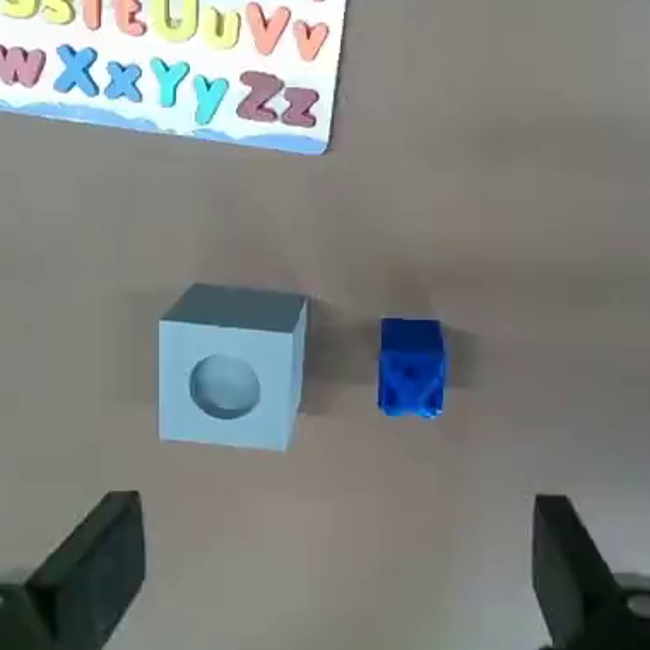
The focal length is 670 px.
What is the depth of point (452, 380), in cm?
53.4
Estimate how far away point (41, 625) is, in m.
0.095
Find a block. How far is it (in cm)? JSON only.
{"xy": [231, 342], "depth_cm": 44.6}
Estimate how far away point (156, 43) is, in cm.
45.8
